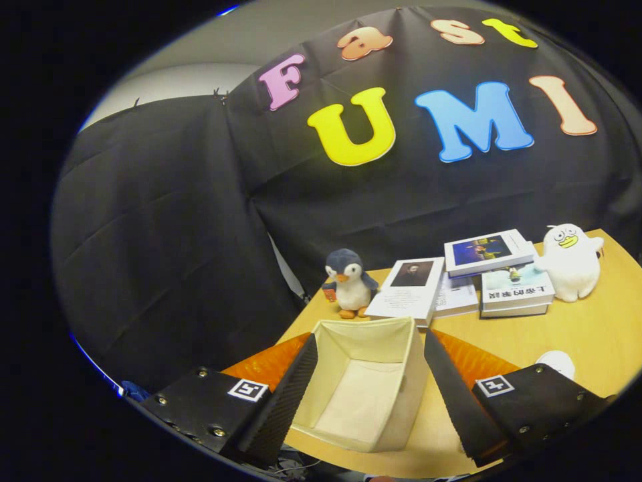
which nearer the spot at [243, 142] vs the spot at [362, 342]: the spot at [362, 342]
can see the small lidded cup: 0
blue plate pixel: not in this picture
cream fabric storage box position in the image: [363, 388]
